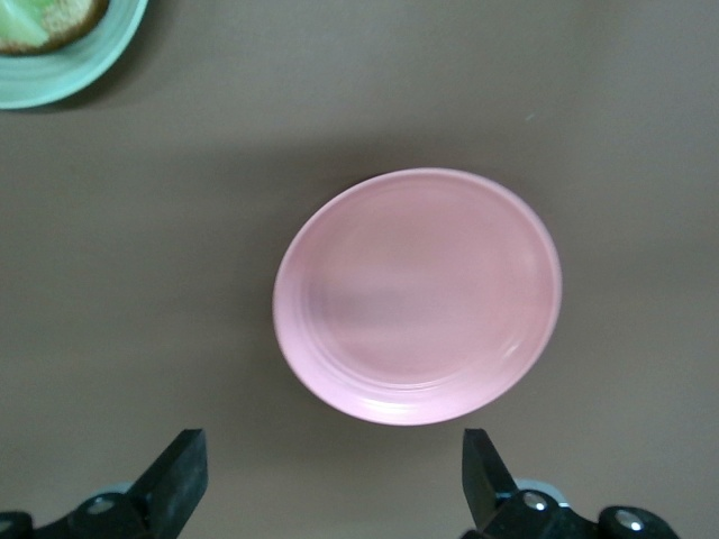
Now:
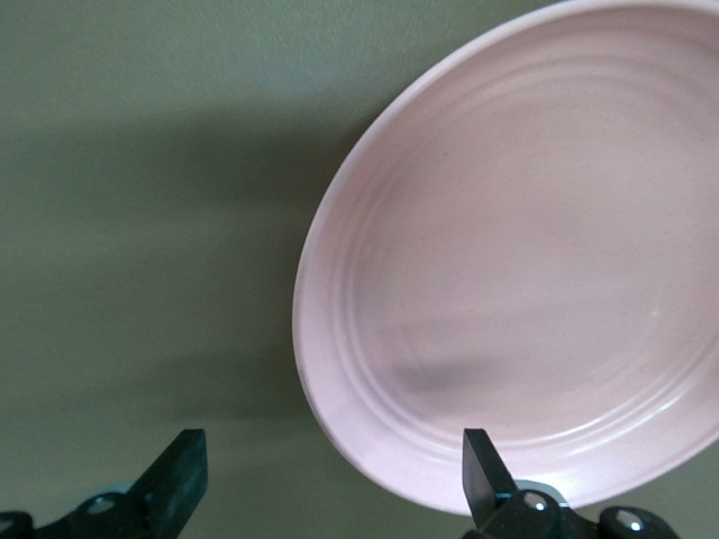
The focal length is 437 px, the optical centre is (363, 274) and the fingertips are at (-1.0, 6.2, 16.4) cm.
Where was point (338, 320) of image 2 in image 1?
[300, 314]
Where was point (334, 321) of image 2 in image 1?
[298, 314]
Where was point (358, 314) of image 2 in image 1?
[312, 311]
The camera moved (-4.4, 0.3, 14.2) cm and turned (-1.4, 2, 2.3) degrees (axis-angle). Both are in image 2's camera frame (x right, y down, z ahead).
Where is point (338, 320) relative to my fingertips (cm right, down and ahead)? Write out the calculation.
Match in image 1: (300, 314)
Lens distortion: small
Corrected for the turn = (300, 314) rotated by (1.4, -2, -2.3) degrees = (286, 306)
Disparity in x = 286 - 338 = -52 px
Pixels from centre = 286 - 363 = -77 px
Depth = (focal length * move right - pixels from centre * move ahead) / disparity = (437 * (-4.4) - (-77) * 14.2) / (-52) = (-1922.8 - (-1093.4)) / (-52) = -829.4 / (-52) = 15.9 cm
Right of the camera = (x - centre x) * depth / focal length = (338 - 363) * 15.9 / 437 = -0.9 cm
Down from the camera = (y - centre y) * depth / focal length = (320 - 274) * 15.9 / 437 = 1.7 cm
Offset = (right, down, depth) - fingertips = (-0.9, 1.7, 15.9) - (-1.0, 6.2, 16.4) = (0.1, -4.5, -0.5) cm
Is that point where the fingertips would close? no
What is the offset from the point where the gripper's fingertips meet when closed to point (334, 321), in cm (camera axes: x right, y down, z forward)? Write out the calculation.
Match in image 1: (298, 314)
Lens distortion: small
Corrected for the turn = (298, 314) rotated by (1.4, -2, -2.3) degrees = (284, 306)
Disparity in x = 284 - 334 = -50 px
Pixels from centre = 284 - 363 = -79 px
Depth = (focal length * move right - pixels from centre * move ahead) / disparity = (437 * (-4.4) - (-79) * 14.2) / (-50) = (-1922.8 - (-1121.8)) / (-50) = -801 / (-50) = 16.0 cm
Right of the camera = (x - centre x) * depth / focal length = (334 - 363) * 16.0 / 437 = -1.1 cm
Down from the camera = (y - centre y) * depth / focal length = (321 - 274) * 16.0 / 437 = 1.7 cm
Offset = (right, down, depth) - fingertips = (-1.1, 1.7, 16.0) - (-1.0, 6.2, 16.4) = (-0.1, -4.5, -0.4) cm
Is that point where the fingertips would close? no
